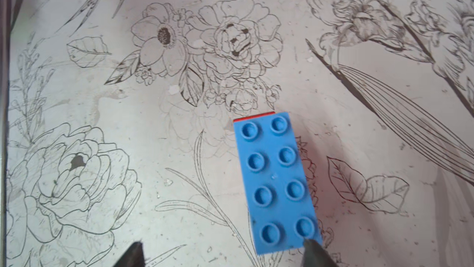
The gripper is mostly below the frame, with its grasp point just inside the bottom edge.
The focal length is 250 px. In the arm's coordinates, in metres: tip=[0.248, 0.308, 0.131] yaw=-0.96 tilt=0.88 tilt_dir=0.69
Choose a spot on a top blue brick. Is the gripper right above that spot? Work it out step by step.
Top blue brick: pixel (282, 211)
Spot straight below the gripper: (237, 243)
Gap right in the picture: about 0.026 m
Gap up in the picture: about 0.017 m
Picture right, in the arm's axes = (cos(yaw), sin(yaw)) = (cos(-0.96), sin(-0.96)) = (0.574, -0.819)
Picture up, in the arm's axes = (-sin(yaw), cos(yaw)) = (0.819, 0.574)
Move = gap right * picture right + gap up * picture up = 0.026 * (0.574, -0.819) + 0.017 * (0.819, 0.574) = (0.029, -0.012) m
Target = tip + move = (0.248, 0.308) + (0.029, -0.012) = (0.277, 0.296) m
Distance to move = sqrt(0.029^2 + (-0.012)^2) = 0.031 m
Lined up (within 0.02 m)? 0.031 >= 0.02, so no
